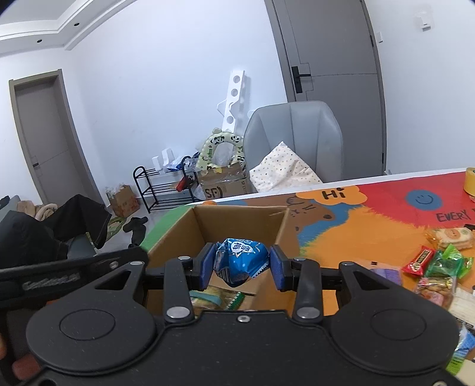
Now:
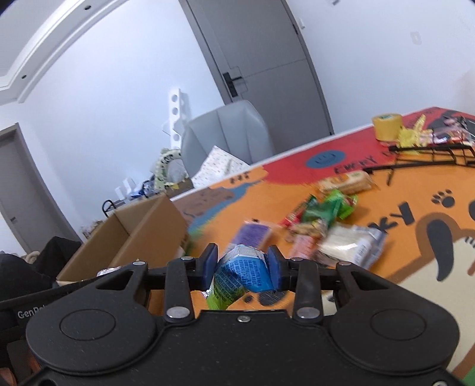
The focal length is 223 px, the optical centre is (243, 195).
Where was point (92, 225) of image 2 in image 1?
[118, 188]
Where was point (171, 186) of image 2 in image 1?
[214, 168]
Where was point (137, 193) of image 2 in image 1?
[175, 167]
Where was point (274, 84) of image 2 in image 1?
[340, 91]
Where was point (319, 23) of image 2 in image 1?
[400, 43]
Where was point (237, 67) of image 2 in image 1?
[307, 63]
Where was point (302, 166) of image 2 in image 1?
[403, 200]
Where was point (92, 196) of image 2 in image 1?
[125, 159]
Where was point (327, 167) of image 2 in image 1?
[429, 210]
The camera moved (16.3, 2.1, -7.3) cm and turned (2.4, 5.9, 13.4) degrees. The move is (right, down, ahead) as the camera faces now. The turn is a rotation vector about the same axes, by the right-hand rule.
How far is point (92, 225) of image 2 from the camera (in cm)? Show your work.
In image 1: (118, 188)
Lens distortion: too large to triangulate
Depth by eye ≈ 224.5 cm
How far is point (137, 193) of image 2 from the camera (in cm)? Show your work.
In image 1: (175, 167)
Lens distortion: too large to triangulate
Depth by eye ≈ 195.8 cm
